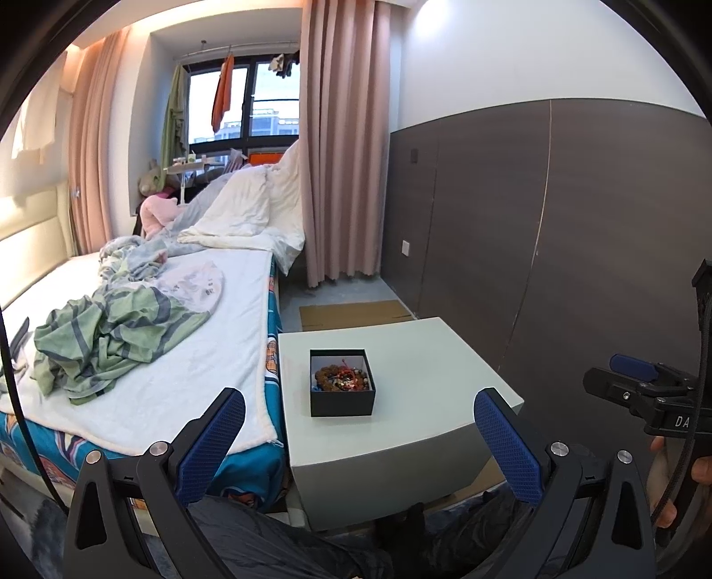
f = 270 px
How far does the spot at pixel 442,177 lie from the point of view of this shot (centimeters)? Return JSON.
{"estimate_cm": 126.2}
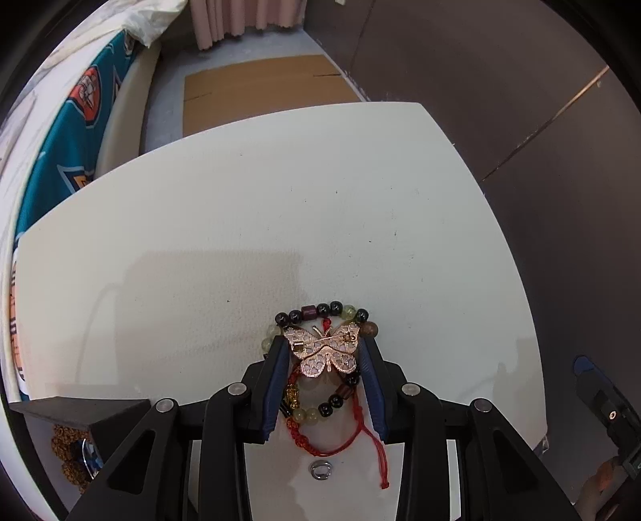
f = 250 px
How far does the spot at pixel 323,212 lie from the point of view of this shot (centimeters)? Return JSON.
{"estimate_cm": 14.6}
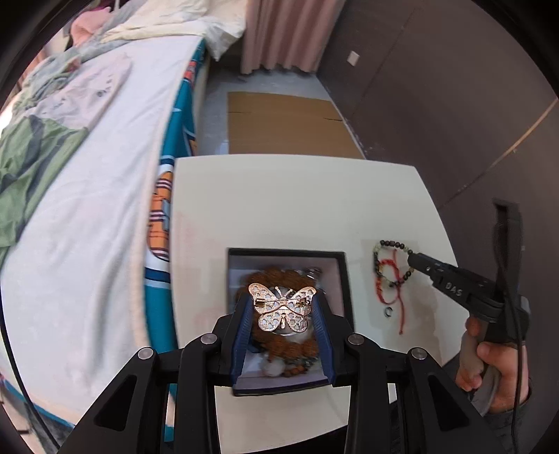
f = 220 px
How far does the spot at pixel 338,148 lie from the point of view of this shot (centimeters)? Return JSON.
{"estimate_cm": 101.4}
